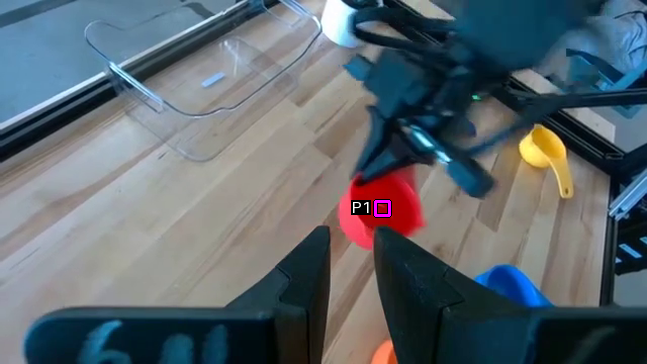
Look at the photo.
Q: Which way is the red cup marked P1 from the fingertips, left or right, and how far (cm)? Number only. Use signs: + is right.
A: +4.5
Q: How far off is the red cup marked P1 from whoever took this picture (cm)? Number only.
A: 32.1
